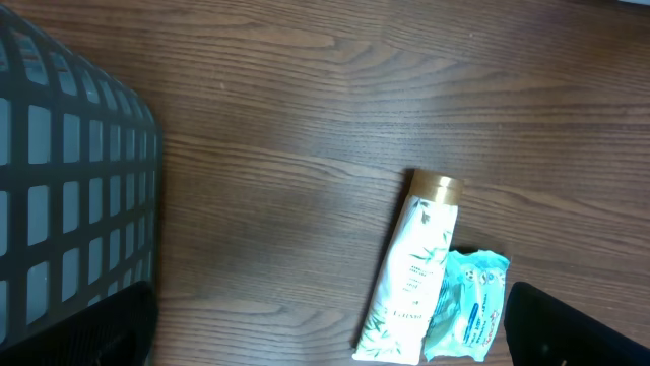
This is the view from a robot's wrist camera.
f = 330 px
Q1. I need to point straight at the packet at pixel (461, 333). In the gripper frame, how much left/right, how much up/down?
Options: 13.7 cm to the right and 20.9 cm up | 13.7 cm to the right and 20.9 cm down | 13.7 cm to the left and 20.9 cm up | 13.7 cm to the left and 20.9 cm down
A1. 13.7 cm to the right and 20.9 cm down

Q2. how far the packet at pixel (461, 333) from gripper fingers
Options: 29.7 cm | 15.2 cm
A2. 29.7 cm

